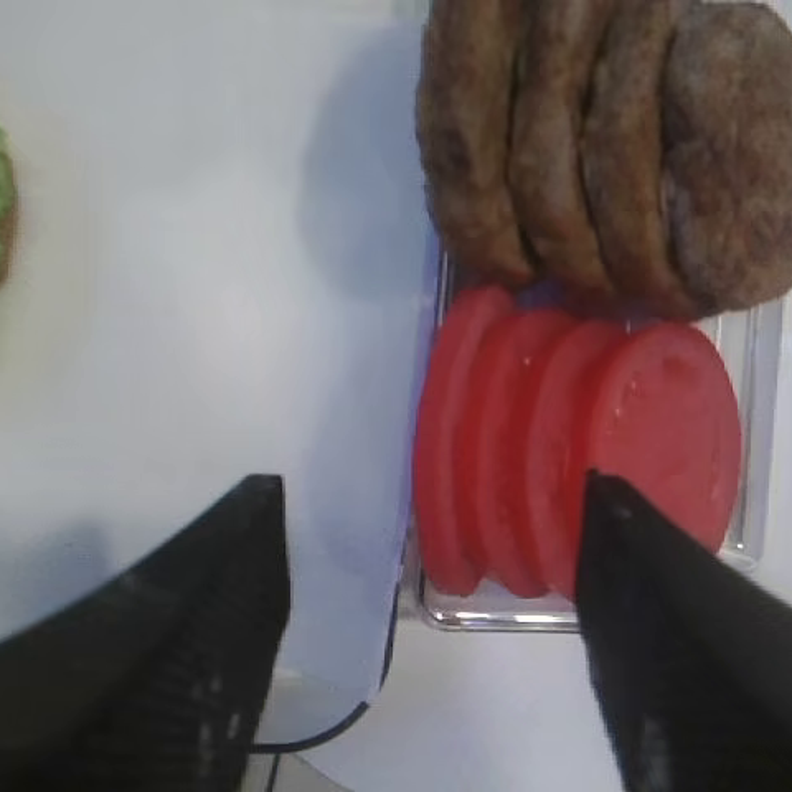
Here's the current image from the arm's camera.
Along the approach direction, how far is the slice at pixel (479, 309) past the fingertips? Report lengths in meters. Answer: 0.096 m
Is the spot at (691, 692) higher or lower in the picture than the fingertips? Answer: lower
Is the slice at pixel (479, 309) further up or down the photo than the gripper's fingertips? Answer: up
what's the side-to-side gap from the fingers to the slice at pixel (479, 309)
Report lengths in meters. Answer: 0.011 m right
